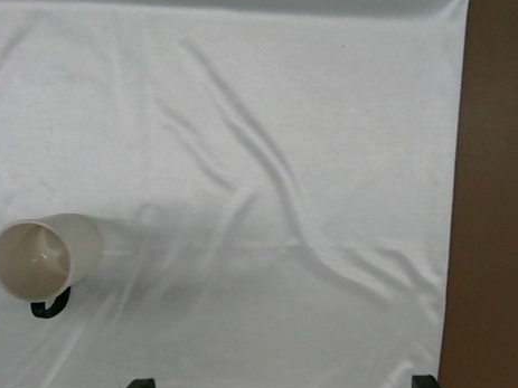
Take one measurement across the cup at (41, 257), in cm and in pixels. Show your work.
True size ≈ 11.7 cm
Edge pixels: (10, 293), (80, 215)
Apparent size = √((80 - 10)² + (293 - 215)²) = 105 px
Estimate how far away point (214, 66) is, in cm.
53.4
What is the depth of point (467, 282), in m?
0.586
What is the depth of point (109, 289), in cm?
57.5
